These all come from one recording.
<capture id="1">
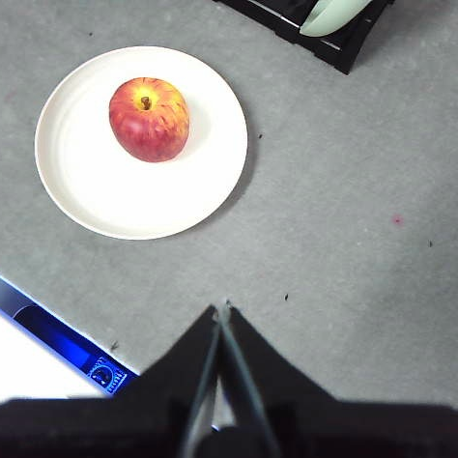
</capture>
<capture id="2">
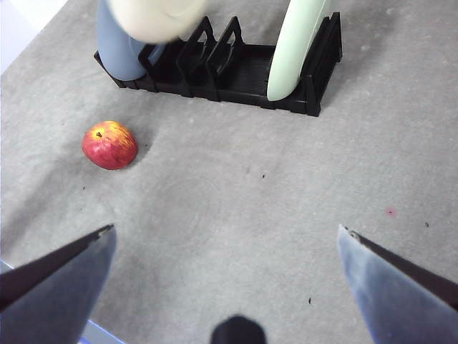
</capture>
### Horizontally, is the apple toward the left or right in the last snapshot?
left

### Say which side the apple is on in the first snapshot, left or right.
left

